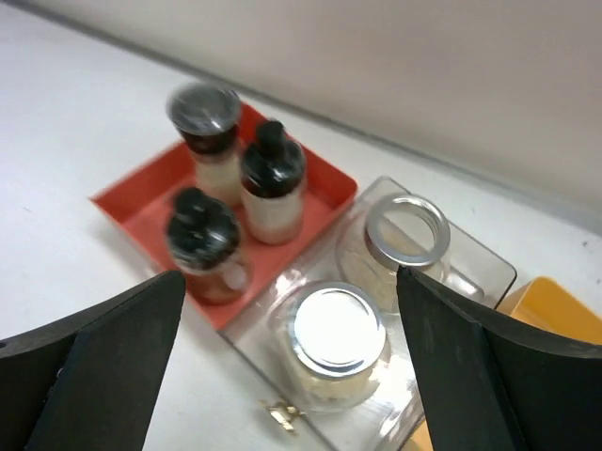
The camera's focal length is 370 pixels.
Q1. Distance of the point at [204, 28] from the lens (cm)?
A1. 47.7 cm

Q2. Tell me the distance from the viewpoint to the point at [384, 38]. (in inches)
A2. 15.1 in

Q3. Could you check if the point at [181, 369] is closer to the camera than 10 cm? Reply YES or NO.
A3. NO

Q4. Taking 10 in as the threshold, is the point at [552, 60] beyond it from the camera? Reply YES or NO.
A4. YES

